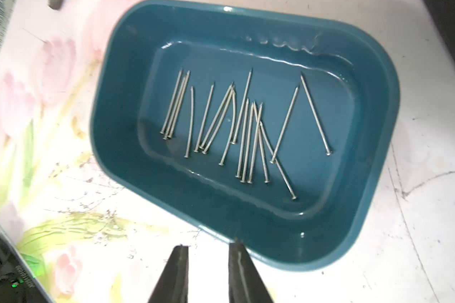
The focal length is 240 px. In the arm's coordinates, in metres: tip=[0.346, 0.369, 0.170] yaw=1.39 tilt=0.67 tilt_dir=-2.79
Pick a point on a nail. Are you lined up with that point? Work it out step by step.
Nail: at (329, 152)
Where the gripper would land if lowered vertically: (265, 192)
Offset right in the image ≈ 0.057 m
Offset up in the image ≈ 0.036 m
Image right, in the arm's axes = (cos(yaw), sin(yaw)) = (cos(1.39), sin(1.39)) = (0.180, 0.984)
Image up, in the arm's axes = (-sin(yaw), cos(yaw)) = (-0.984, 0.180)
Move = offset right × image right + offset up × image up = 0.057 × (0.180, 0.984) + 0.036 × (-0.984, 0.180) = (-0.025, 0.063) m
Goal = tip + move = (0.346, 0.369) + (-0.025, 0.063) = (0.321, 0.432) m
Length of the move = √((-0.025)² + 0.063²) = 0.068 m
Lined up (within 0.02 m)? 0.068 ≥ 0.02, so no
